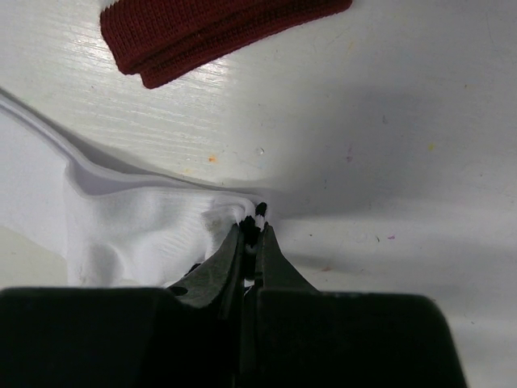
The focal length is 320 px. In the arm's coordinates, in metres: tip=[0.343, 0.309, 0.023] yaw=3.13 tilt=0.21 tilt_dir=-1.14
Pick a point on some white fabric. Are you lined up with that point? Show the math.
White fabric: at (140, 228)
Going straight down, the gripper lands at: (255, 219)
Error right in the image ≈ -0.058 m
Error up in the image ≈ -0.006 m
Image right, in the arm's axes = (cos(yaw), sin(yaw)) = (cos(3.13), sin(3.13)) = (-1.000, 0.012)
Image up, in the arm's axes = (-sin(yaw), cos(yaw)) = (-0.012, -1.000)
Move = error right × image right + error up × image up = -0.058 × (-1.000, 0.012) + (-0.006) × (-0.012, -1.000) = (0.058, 0.005) m
Goal = tip + move = (0.343, 0.309) + (0.058, 0.005) = (0.401, 0.314) m
Distance to move = √(0.058² + 0.005²) = 0.058 m
Lined up (within 0.02 m)? 0.058 ≥ 0.02, so no
